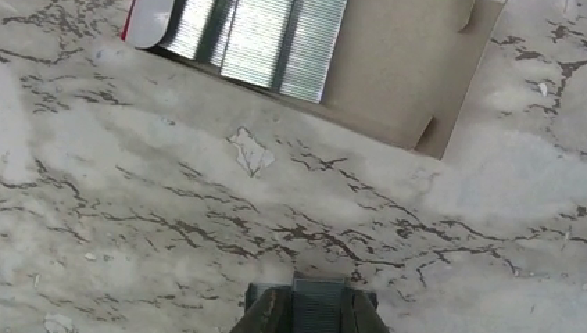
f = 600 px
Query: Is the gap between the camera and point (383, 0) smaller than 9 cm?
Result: no
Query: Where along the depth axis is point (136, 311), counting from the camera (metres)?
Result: around 0.157 m
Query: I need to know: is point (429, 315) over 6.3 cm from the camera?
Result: yes
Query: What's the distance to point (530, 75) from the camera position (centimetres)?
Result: around 14.3 cm
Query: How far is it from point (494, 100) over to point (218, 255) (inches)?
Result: around 3.1 in
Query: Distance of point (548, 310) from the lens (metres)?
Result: around 0.148 m
